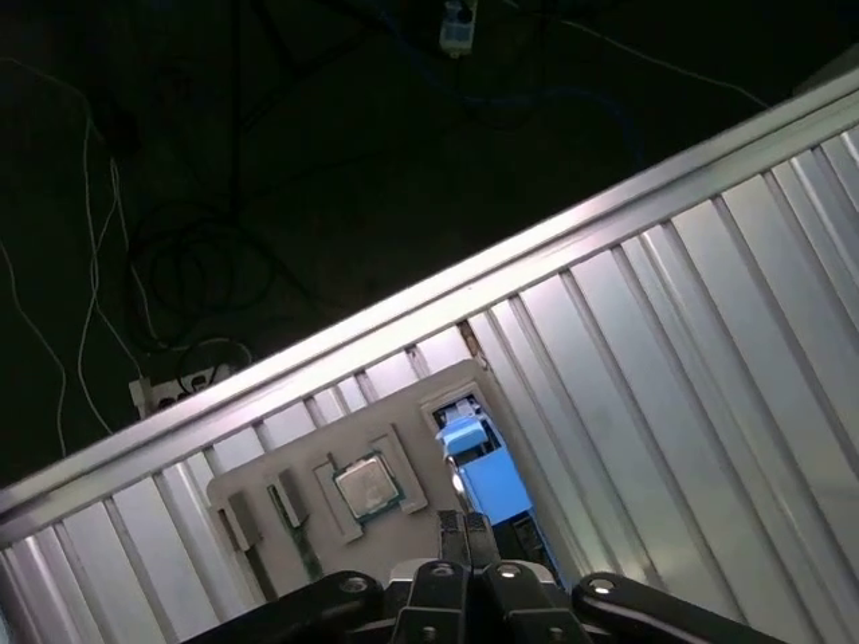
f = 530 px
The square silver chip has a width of 3.4 cm.
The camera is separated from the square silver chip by 34.7 cm.
